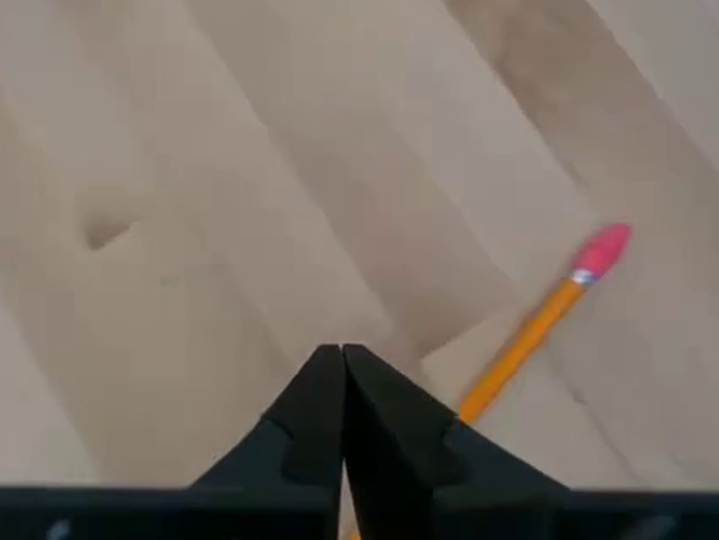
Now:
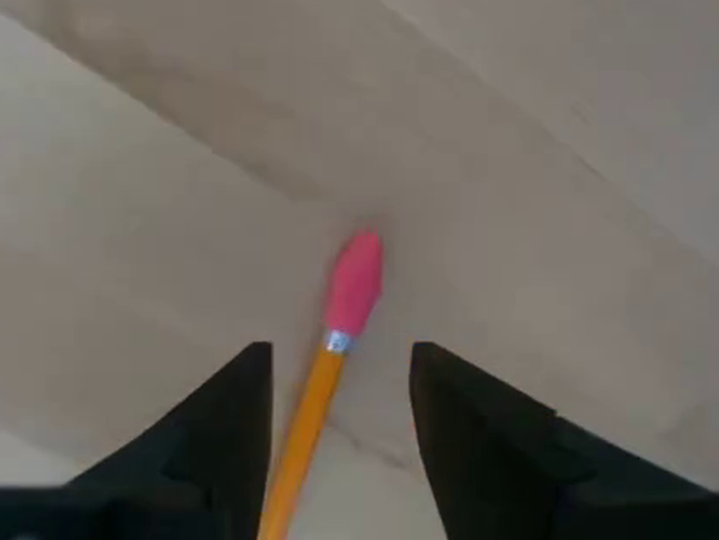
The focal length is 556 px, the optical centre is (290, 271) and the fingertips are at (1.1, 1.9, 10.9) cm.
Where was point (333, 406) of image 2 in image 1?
[553, 331]
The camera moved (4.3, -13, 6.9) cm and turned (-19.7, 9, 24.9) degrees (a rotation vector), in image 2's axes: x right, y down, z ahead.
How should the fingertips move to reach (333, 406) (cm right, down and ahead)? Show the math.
Same point in image 1: (553, 331)
Lens distortion: small
With the camera's turn undone = (553, 331) rotated by (19.7, -9, -24.9) degrees = (425, 46)
Disparity in y = 46 - 406 = -360 px
Pixels from centre = 46 - 271 = -225 px
Depth = (focal length * move down - pixels from centre * move ahead) / disparity = (556 * (-13) - (-225) * 6.9) / (-360) = (-7228 - (-1552.5)) / (-360) = -5675.5 / (-360) = 15.8 cm
Right of the camera = (x - centre x) * depth / focal length = (333 - 290) * 15.8 / 556 = 1.2 cm
Down from the camera = (y - centre y) * depth / focal length = (406 - 271) * 15.8 / 556 = 3.8 cm
From the fingertips = (right, down, depth) - fingertips = (1.2, 3.8, 15.8) - (1.1, 1.9, 10.9) = (0.1, 1.9, 4.9) cm
Between the fingers? no
